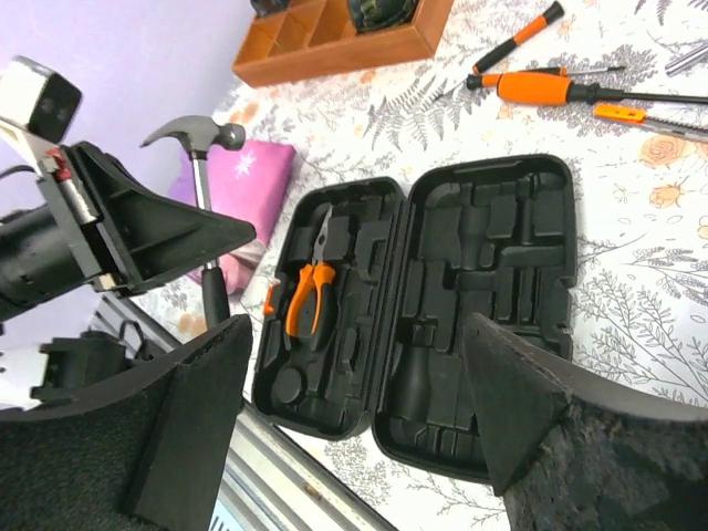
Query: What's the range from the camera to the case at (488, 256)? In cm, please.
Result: 36.0 centimeters.
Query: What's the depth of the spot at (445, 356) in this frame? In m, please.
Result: 0.351 meters.
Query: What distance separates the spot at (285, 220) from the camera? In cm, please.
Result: 55.1 centimeters.
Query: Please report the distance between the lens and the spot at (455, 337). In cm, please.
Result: 34.8 centimeters.
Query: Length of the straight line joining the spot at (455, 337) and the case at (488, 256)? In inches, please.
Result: 2.9 inches.
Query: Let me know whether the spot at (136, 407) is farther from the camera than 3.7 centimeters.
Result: Yes.
